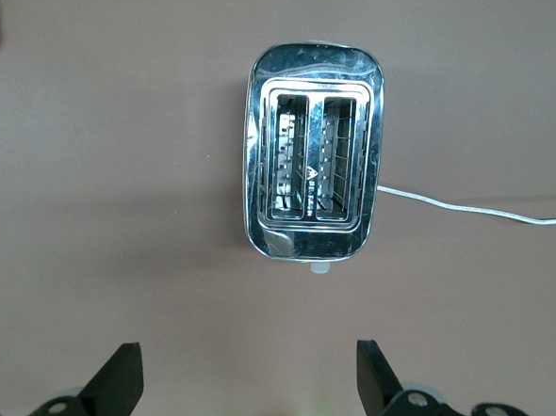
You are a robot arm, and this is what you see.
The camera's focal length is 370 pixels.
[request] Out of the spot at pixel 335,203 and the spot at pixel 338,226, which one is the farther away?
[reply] the spot at pixel 335,203
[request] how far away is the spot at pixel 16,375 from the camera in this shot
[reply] roughly 65.1 centimeters
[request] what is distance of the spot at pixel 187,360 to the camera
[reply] roughly 65.2 centimeters
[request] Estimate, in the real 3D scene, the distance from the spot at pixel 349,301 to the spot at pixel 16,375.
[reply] roughly 62.1 centimeters
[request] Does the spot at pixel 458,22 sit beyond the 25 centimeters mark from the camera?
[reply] yep
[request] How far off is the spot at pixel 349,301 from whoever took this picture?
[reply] roughly 63.7 centimeters
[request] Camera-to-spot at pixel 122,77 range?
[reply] roughly 56.2 centimeters
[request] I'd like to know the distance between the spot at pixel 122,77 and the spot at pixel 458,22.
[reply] roughly 51.9 centimeters
